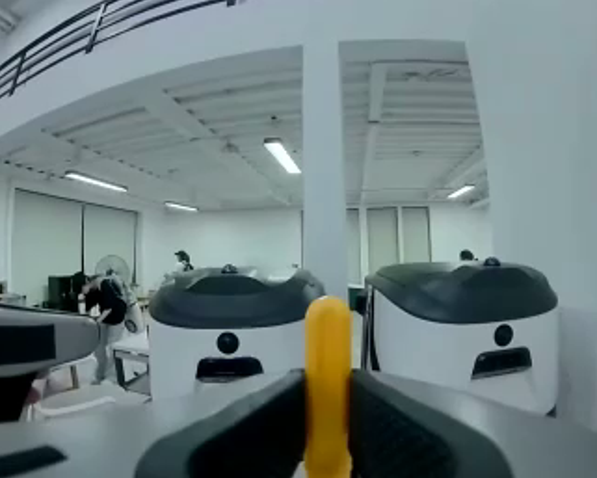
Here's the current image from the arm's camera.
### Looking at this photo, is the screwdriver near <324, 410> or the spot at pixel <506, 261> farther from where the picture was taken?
the spot at pixel <506, 261>

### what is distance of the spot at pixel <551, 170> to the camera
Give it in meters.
~0.75 m

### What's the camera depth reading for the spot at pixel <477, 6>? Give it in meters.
~1.07 m

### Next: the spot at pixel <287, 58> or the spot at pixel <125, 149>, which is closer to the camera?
the spot at pixel <287, 58>

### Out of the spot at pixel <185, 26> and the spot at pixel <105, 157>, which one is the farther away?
the spot at pixel <105, 157>

